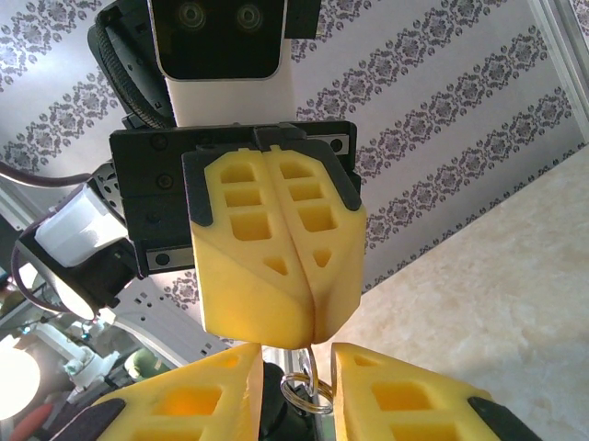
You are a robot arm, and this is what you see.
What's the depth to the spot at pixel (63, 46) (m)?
0.623 m.

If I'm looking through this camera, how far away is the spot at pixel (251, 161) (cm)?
11.7 cm.

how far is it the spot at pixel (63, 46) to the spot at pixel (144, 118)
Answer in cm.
57.1 cm.

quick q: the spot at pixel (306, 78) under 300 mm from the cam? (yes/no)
No.

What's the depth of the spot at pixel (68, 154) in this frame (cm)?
67.9 cm.

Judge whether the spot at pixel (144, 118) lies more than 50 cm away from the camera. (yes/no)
No.

